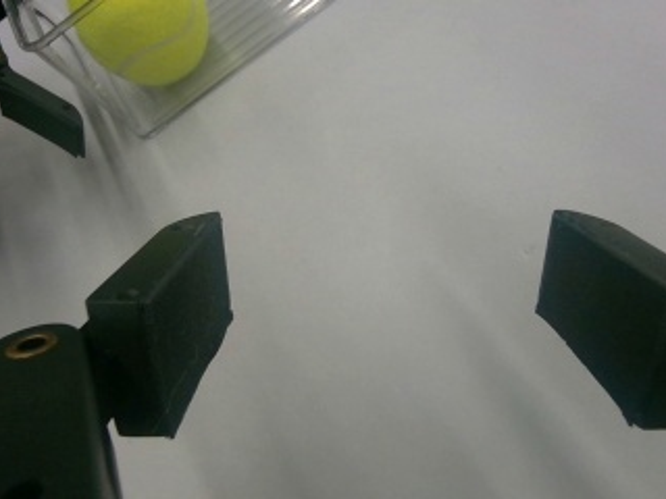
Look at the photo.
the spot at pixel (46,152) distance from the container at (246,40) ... 14.9 centimeters
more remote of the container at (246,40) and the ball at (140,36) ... the container
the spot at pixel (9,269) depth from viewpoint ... 26.6 centimeters
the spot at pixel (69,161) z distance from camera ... 28.5 centimeters
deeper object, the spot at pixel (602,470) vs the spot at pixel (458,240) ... the spot at pixel (458,240)
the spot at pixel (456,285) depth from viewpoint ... 17.3 centimeters
